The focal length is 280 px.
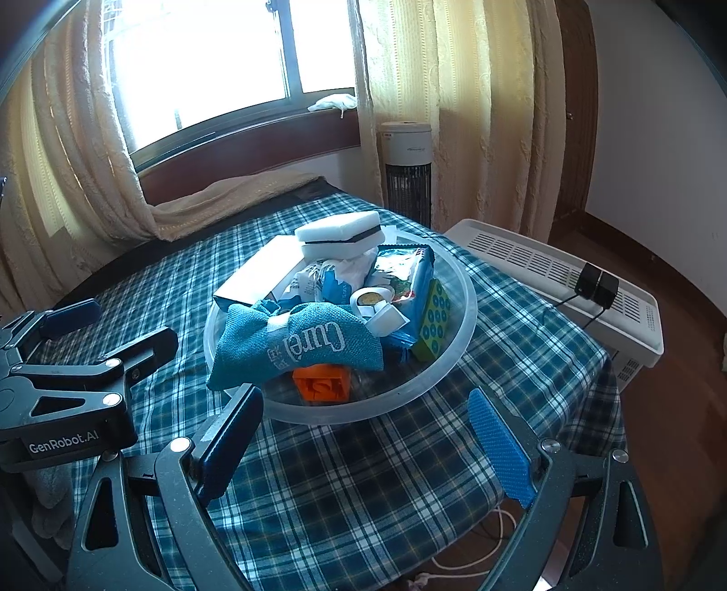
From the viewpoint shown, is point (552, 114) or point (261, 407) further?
point (552, 114)

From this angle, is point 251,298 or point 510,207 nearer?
point 251,298

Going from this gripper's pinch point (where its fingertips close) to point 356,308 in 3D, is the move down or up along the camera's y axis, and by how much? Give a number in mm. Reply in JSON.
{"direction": "up", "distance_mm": 37}

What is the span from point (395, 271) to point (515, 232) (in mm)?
1017

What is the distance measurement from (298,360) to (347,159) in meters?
0.672

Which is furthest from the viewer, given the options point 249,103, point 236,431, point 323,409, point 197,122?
point 249,103

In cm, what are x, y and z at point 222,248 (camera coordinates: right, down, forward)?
(-22.1, -9.3, 39.4)

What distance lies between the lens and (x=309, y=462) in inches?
6.10

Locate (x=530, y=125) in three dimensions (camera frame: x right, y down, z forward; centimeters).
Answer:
(58.2, -63.9, 69.3)

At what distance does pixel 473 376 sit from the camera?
7.41 inches

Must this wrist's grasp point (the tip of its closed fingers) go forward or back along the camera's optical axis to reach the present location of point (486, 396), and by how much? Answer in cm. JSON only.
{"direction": "back", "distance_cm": 3.3}

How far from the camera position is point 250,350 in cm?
14.3

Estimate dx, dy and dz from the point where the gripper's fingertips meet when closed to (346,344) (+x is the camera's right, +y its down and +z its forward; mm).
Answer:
(-10, -18, 12)

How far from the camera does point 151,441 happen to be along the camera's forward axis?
16.3 cm

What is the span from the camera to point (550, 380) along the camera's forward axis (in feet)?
0.557

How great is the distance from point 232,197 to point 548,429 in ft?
2.075

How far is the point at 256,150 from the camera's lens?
1.755 ft

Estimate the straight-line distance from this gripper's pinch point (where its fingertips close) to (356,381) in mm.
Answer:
73

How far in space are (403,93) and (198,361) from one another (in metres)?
0.715

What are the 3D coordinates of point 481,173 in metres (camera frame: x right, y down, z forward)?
(0.376, -0.431, 0.769)

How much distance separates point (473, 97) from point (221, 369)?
912 millimetres

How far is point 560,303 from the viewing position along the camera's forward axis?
404 mm

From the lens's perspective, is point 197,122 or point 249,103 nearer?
point 197,122

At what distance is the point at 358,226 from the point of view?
0.199 metres

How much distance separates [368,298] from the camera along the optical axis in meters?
0.162

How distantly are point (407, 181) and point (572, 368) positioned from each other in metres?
0.569

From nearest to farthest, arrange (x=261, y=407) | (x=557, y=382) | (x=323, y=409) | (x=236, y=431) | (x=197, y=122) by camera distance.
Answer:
1. (x=236, y=431)
2. (x=261, y=407)
3. (x=323, y=409)
4. (x=557, y=382)
5. (x=197, y=122)
